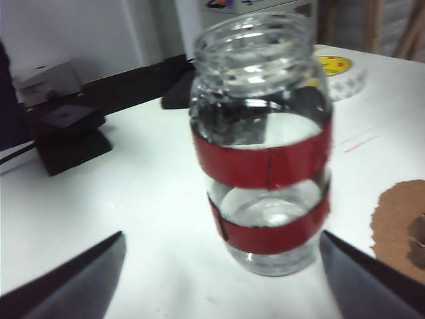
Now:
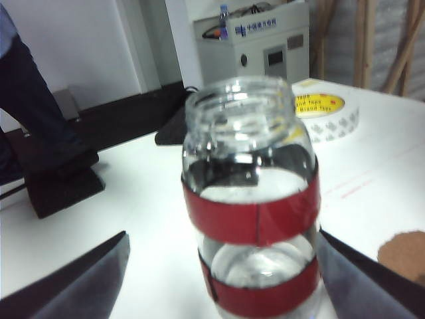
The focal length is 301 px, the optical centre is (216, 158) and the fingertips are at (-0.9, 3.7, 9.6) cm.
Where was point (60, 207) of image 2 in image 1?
[71, 164]
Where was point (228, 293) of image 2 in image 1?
[238, 232]
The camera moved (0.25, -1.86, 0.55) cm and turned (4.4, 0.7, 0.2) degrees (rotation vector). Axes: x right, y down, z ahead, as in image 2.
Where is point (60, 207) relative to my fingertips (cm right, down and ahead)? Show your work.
In image 1: (71, 164)
Lens distortion: small
Without the rotation = (71, 164) rotated by (-4.4, -0.7, -0.2) degrees = (66, 188)
Parallax in y = 188 - 207 = -19 px
Pixels from centre = 188 - 158 = 30 px
Depth = (focal length * move down - pixels from centre * move ahead) / parallax = (301 * (-1.86) - 30 * 0.55) / (-19) = (-559.86 - 16.5) / (-19) = -576.36 / (-19) = 30.3 cm
Right of the camera ≈ -15.5 cm
Down from the camera ≈ 4.8 cm
Offset = (right, down, depth) - fingertips = (-15.5, 4.8, 30.3) - (-0.9, 3.7, 9.6) = (-14.6, 1.1, 20.7) cm
Between the fingers? no
